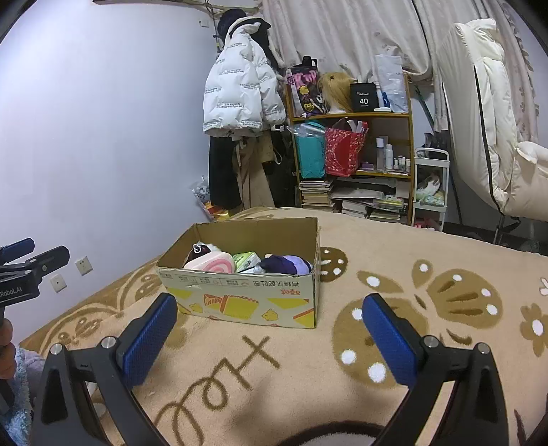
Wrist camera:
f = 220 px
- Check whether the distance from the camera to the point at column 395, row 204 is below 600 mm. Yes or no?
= No
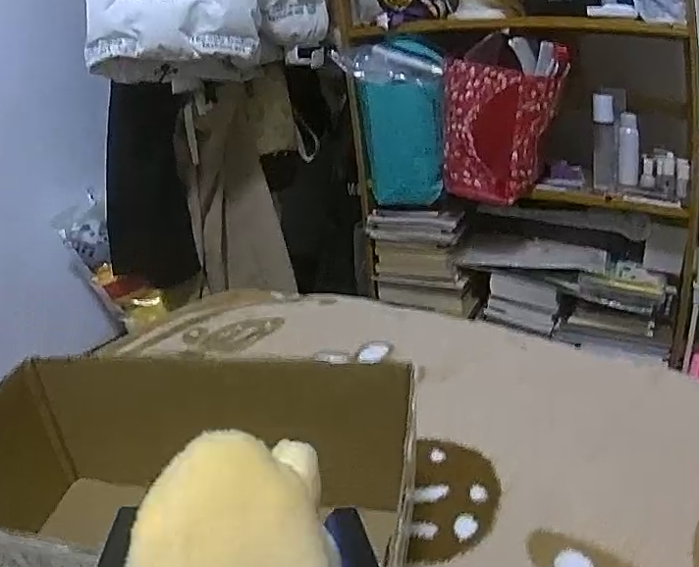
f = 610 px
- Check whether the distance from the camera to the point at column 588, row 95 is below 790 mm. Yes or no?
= No
